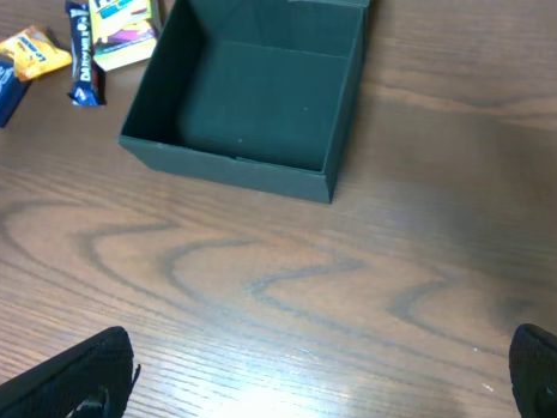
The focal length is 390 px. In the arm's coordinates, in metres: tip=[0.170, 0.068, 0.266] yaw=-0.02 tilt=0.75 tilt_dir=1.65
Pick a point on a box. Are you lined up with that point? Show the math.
Box: pixel (240, 117)
Spot straight below the gripper: (343, 345)
Error right in the picture ≈ -0.111 m
Error up in the picture ≈ 0.241 m
Picture right, in the arm's axes = (cos(yaw), sin(yaw)) = (cos(-0.02), sin(-0.02)) = (1.000, -0.020)
Picture up, in the arm's axes = (-sin(yaw), cos(yaw)) = (0.020, 1.000)
Move = error right × picture right + error up × picture up = -0.111 × (1.000, -0.020) + 0.241 × (0.020, 1.000) = (-0.106, 0.243) m
New position = tip + move = (0.170, 0.068) + (-0.106, 0.243) = (0.064, 0.311) m
Length of the move = √((-0.106)² + 0.243²) = 0.265 m
Lined up (within 0.02 m)? 0.265 ≥ 0.02, so no
